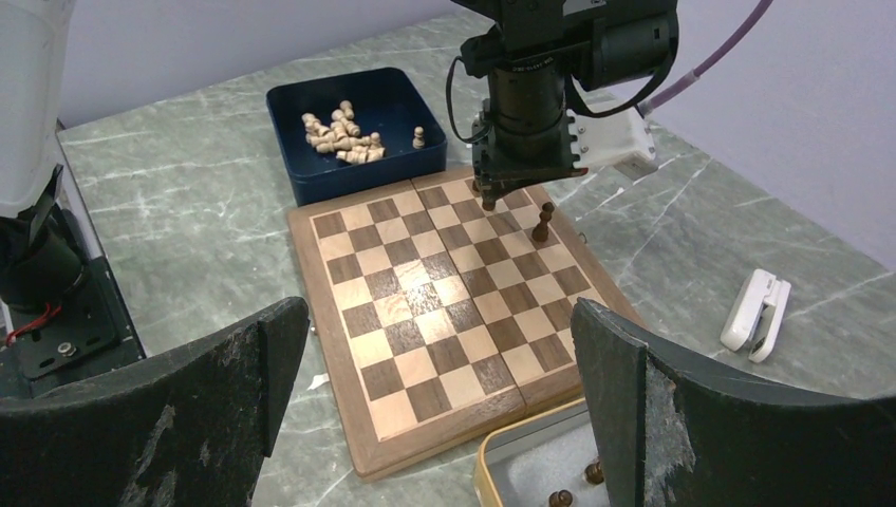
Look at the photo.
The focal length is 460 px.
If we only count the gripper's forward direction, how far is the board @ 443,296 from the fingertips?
Roughly 17 cm.
